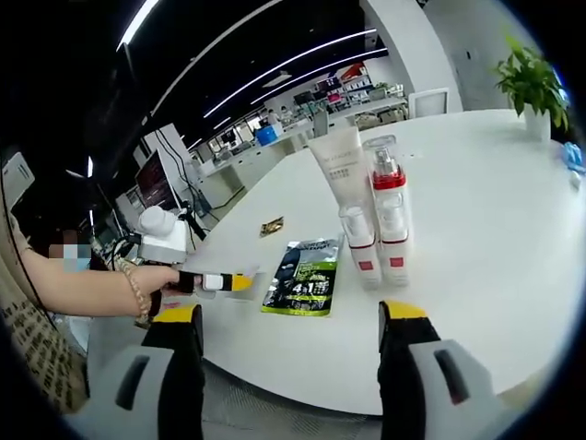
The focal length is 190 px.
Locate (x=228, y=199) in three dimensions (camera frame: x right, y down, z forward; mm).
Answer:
(-1301, -414, 3783)

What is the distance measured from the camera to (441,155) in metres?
0.404

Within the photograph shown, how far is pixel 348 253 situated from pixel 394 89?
494.5cm

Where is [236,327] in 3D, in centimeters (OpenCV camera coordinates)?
(-9.0, 17.3, 26.7)

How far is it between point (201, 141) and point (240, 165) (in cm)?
307.4

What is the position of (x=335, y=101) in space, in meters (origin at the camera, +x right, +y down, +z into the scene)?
(1.105, -3.035, 4.198)

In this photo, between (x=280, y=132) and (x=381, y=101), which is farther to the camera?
(x=280, y=132)

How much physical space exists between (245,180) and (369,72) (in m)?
5.040

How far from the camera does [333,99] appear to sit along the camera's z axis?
419.5 centimetres

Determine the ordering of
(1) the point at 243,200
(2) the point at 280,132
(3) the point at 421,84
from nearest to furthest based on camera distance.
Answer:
(1) the point at 243,200, (3) the point at 421,84, (2) the point at 280,132

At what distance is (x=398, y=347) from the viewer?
6.3 cm

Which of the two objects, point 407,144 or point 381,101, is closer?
point 407,144

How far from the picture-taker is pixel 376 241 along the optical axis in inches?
7.36

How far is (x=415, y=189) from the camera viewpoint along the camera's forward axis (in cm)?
35.0

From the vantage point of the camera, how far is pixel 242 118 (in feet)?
16.105

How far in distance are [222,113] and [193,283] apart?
235.89 inches

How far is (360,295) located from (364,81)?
6.404 metres

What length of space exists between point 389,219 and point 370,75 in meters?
6.427

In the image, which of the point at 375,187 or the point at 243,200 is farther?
the point at 243,200

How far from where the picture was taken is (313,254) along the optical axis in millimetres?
334

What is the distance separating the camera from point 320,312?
0.770 feet

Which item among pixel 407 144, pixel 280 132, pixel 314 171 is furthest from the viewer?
pixel 280 132

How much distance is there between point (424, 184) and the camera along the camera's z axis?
347mm
